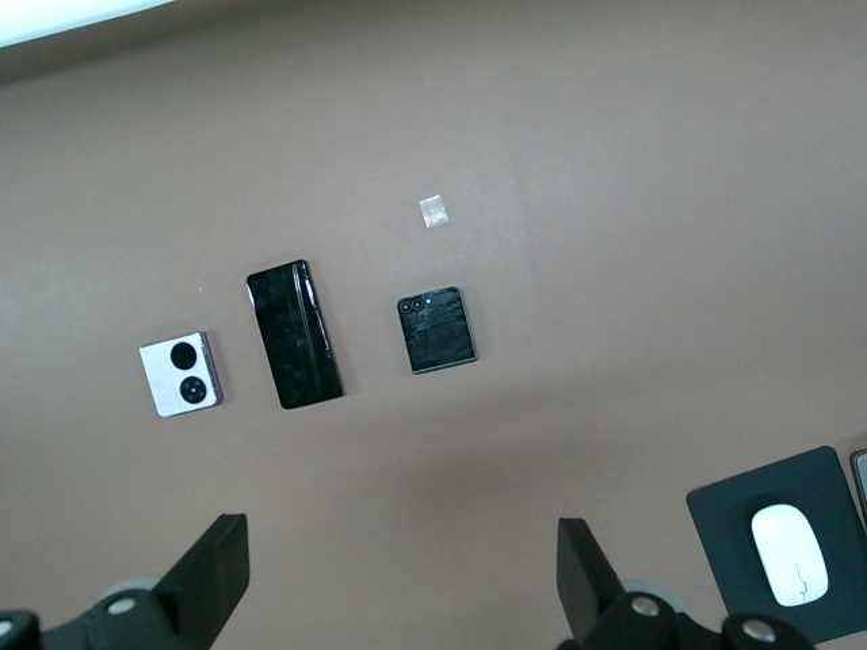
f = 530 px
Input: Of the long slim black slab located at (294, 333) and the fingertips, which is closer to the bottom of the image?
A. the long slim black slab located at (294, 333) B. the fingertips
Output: B. the fingertips
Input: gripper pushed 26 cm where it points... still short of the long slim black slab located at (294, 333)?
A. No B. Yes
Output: B. Yes
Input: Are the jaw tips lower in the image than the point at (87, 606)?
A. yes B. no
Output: B. no
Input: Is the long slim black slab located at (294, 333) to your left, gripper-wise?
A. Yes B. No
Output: A. Yes
